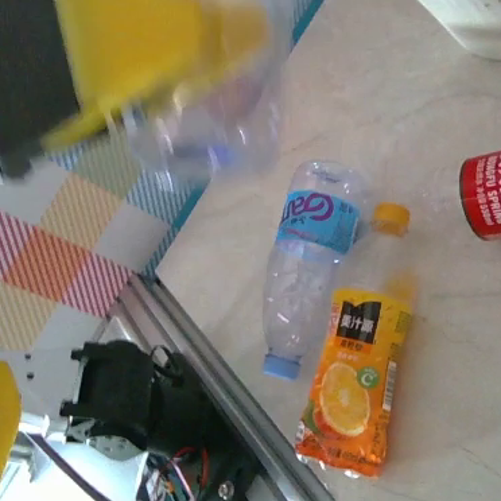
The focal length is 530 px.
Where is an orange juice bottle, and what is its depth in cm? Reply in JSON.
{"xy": [341, 432], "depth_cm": 35.6}
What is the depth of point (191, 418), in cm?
50.3
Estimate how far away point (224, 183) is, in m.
0.737
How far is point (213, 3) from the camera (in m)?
0.147
